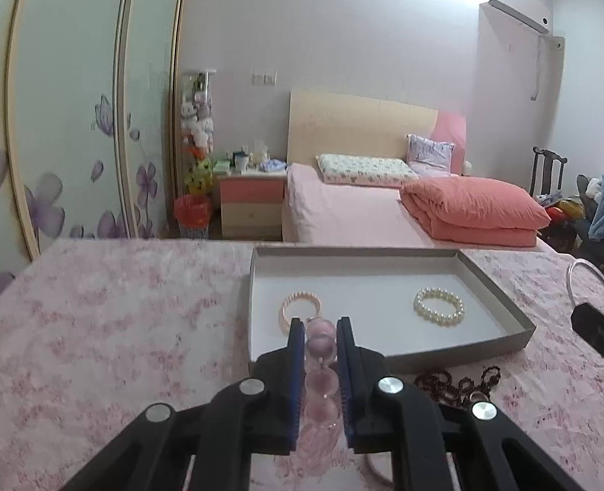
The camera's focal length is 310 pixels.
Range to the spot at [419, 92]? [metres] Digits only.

2.1

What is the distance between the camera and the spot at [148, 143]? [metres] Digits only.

1.6

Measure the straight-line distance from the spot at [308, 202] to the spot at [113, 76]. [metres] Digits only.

1.2

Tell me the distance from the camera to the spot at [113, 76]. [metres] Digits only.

1.1

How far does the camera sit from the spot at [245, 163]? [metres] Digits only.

2.0

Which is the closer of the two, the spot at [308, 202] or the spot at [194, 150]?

spot at [308, 202]

